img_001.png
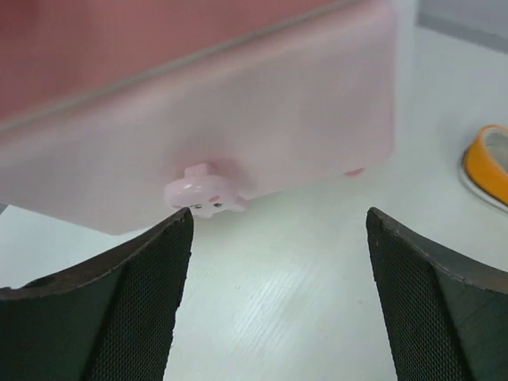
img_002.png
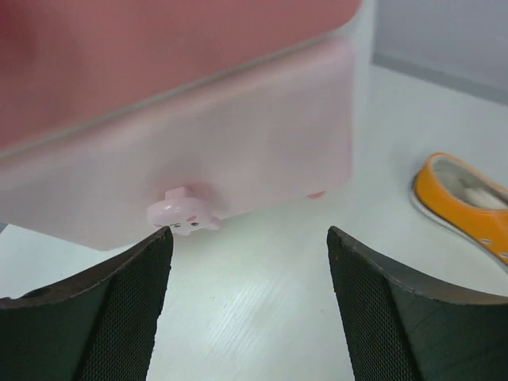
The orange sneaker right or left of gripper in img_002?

right

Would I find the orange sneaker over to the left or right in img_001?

right

